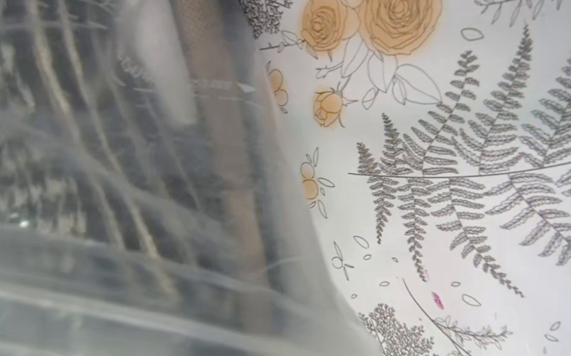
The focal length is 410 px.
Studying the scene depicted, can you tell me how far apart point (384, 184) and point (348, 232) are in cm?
3.4

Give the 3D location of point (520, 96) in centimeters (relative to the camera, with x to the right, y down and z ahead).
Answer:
(9.5, -3.0, 16.2)

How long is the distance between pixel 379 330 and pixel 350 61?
134 millimetres

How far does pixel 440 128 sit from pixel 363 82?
1.73 inches

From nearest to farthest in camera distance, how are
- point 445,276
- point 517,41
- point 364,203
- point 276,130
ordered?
point 517,41
point 445,276
point 364,203
point 276,130

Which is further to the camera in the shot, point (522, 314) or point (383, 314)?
point (383, 314)

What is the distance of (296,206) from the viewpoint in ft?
0.784

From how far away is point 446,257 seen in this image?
0.191 meters

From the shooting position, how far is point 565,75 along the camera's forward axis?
0.151 meters

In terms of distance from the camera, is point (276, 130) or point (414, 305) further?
point (276, 130)

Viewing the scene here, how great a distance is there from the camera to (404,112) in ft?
0.633

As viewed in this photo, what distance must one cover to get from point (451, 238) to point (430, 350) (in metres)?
0.057

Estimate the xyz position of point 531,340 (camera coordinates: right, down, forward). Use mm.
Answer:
(107, 66, 172)

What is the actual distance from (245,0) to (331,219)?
12.8 centimetres

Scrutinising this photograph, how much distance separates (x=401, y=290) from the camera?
0.208 m

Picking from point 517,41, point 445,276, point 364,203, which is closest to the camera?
point 517,41

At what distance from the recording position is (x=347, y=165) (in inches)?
8.54

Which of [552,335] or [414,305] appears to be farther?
[414,305]

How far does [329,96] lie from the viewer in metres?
0.217

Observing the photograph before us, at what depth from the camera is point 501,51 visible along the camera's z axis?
0.164 m

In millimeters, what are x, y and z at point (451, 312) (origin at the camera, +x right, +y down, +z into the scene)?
(81, 61, 193)

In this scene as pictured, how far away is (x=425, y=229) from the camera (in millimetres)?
195

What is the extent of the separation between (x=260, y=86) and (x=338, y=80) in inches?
1.99
